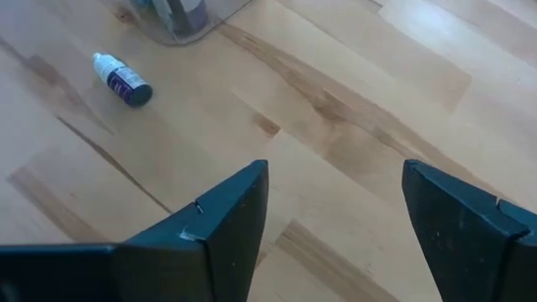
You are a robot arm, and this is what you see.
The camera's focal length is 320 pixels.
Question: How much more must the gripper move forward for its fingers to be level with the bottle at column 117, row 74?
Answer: About 0.114 metres, forward only.

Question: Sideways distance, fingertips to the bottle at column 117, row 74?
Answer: 0.141 metres left to line up with the bottle at column 117, row 74.

